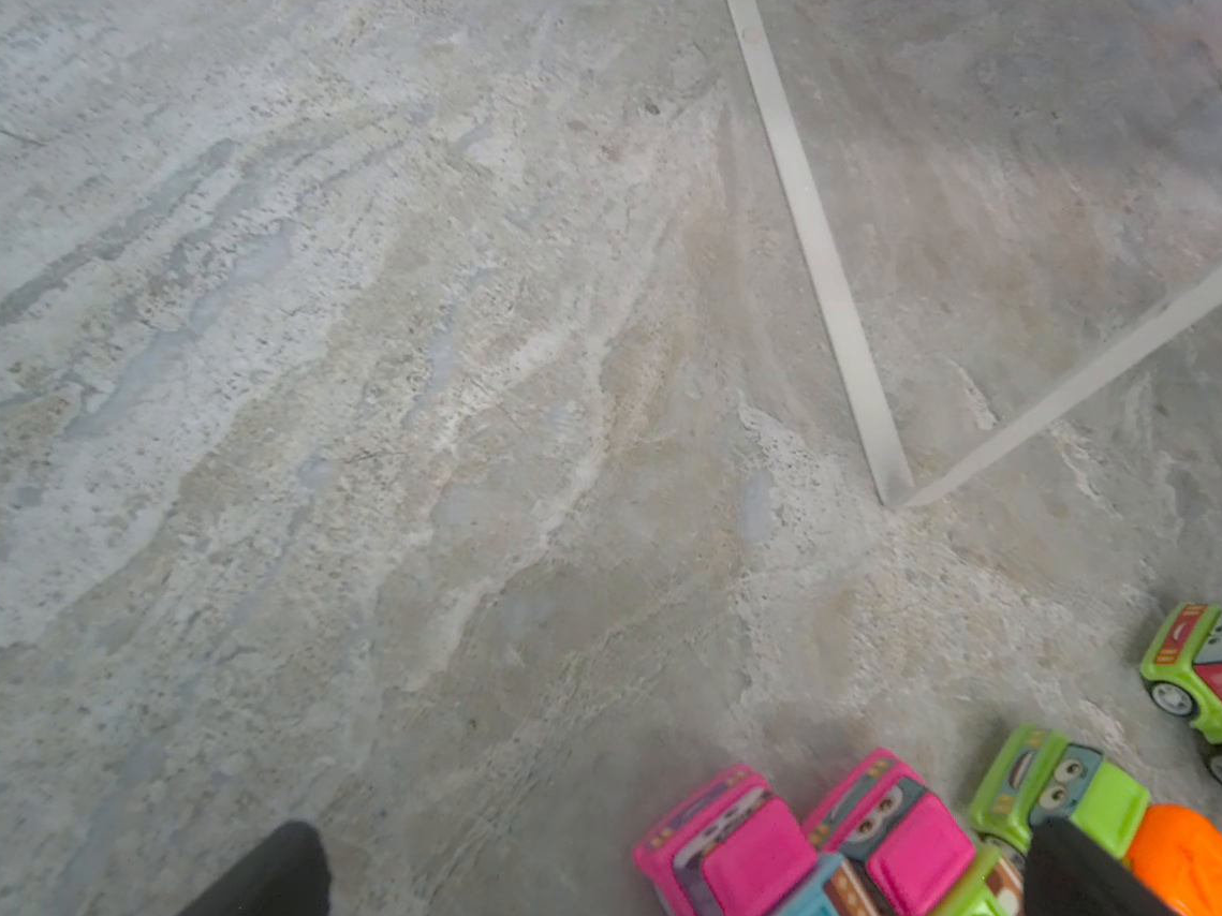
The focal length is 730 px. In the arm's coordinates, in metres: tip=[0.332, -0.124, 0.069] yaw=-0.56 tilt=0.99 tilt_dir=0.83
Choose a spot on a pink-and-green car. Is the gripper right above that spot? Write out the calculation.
Pink-and-green car: pixel (922, 866)
Where the gripper would land: (588, 862)
Offset right in the image: about 0.058 m
Offset up in the image: about -0.002 m
Image right, in the arm's axes = (cos(yaw), sin(yaw)) = (cos(-0.56), sin(-0.56)) = (0.847, -0.531)
Image up, in the arm's axes = (-sin(yaw), cos(yaw)) = (0.531, 0.847)
Move = offset right * image right + offset up * image up = 0.058 * (0.847, -0.531) + (-0.002) * (0.531, 0.847) = (0.048, -0.032) m
Goal = tip + move = (0.332, -0.124) + (0.048, -0.032) = (0.380, -0.156) m
Length of the move = sqrt(0.048^2 + (-0.032)^2) = 0.058 m
Lined up (within 0.02 m)? 0.058 >= 0.02, so no
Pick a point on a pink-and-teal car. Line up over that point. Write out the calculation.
Pink-and-teal car: pixel (766, 909)
Where the gripper would land: (588, 862)
Offset right in the image: about 0.026 m
Offset up in the image: about -0.007 m
Image right, in the arm's axes = (cos(yaw), sin(yaw)) = (cos(-0.56), sin(-0.56)) = (0.847, -0.531)
Image up, in the arm's axes = (-sin(yaw), cos(yaw)) = (0.531, 0.847)
Move = offset right * image right + offset up * image up = 0.026 * (0.847, -0.531) + (-0.007) * (0.531, 0.847) = (0.018, -0.020) m
Goal = tip + move = (0.332, -0.124) + (0.018, -0.020) = (0.350, -0.144) m
Length of the move = sqrt(0.018^2 + (-0.020)^2) = 0.027 m
Already lined up (within 0.02 m)? 0.027 >= 0.02, so no
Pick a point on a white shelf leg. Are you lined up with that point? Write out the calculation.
White shelf leg: pixel (812, 231)
Where the gripper would land: (588, 862)
Offset right in the image: about 0.064 m
Offset up in the image: about 0.171 m
Image right, in the arm's axes = (cos(yaw), sin(yaw)) = (cos(-0.56), sin(-0.56)) = (0.847, -0.531)
Image up, in the arm's axes = (-sin(yaw), cos(yaw)) = (0.531, 0.847)
Move = offset right * image right + offset up * image up = 0.064 * (0.847, -0.531) + 0.171 * (0.531, 0.847) = (0.145, 0.111) m
Goal = tip + move = (0.332, -0.124) + (0.145, 0.111) = (0.477, -0.013) m
Length of the move = sqrt(0.145^2 + 0.111^2) = 0.183 m
Lined up (within 0.02 m)? 0.183 >= 0.02, so no
